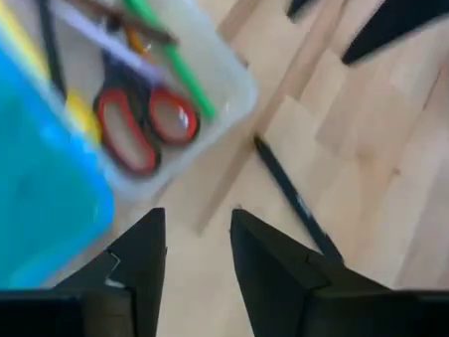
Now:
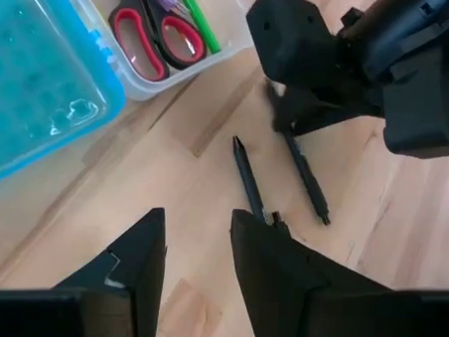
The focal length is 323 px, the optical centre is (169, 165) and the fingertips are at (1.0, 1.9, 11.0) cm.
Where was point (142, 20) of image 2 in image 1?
[128, 99]
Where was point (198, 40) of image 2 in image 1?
[190, 111]
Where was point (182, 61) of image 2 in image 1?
[175, 139]
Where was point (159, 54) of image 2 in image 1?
[150, 134]
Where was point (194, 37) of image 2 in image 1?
[186, 108]
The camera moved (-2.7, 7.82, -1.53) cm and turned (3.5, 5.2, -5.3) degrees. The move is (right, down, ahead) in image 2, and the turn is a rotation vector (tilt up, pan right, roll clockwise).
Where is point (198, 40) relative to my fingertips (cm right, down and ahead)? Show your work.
In image 1: (190, 111)
Lens distortion: small
Corrected for the turn = (190, 111) rotated by (-3.5, -5.2, 5.3) degrees = (165, 132)
Shift in y = 132 - 40 = 92 px
Pixels from centre = 132 - 165 = -33 px
Depth = (focal length · move down - pixels from centre · move ahead) / shift = (323 · 7.82 - (-33) · (-1.53)) / 92 = (2525.86 - 50.49) / 92 = 2475.37 / 92 = 26.9 cm
Right of the camera = (x - centre x) · depth / focal length = (198 - 169) · 26.9 / 323 = 2.4 cm
Down from the camera = (y - centre y) · depth / focal length = (40 - 165) · 26.9 / 323 = -10.4 cm
Offset = (right, down, depth) - fingertips = (2.4, -10.4, 26.9) - (1.0, 1.9, 11.0) = (1.4, -12.3, 15.9) cm
Between the fingers? no
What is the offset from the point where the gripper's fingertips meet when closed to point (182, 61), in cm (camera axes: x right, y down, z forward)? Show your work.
In image 1: (175, 139)
Lens distortion: small
Corrected for the turn = (175, 139) rotated by (-3.5, -5.2, 5.3) degrees = (147, 158)
Shift in y = 158 - 61 = 97 px
Pixels from centre = 158 - 165 = -7 px
Depth = (focal length · move down - pixels from centre · move ahead) / shift = (323 · 7.82 - (-7) · (-1.53)) / 97 = (2525.86 - 10.71) / 97 = 2515.15 / 97 = 25.9 cm
Right of the camera = (x - centre x) · depth / focal length = (182 - 169) · 25.9 / 323 = 1.0 cm
Down from the camera = (y - centre y) · depth / focal length = (61 - 165) · 25.9 / 323 = -8.3 cm
Offset = (right, down, depth) - fingertips = (1.0, -8.3, 25.9) - (1.0, 1.9, 11.0) = (0.0, -10.2, 14.9) cm
Between the fingers? no
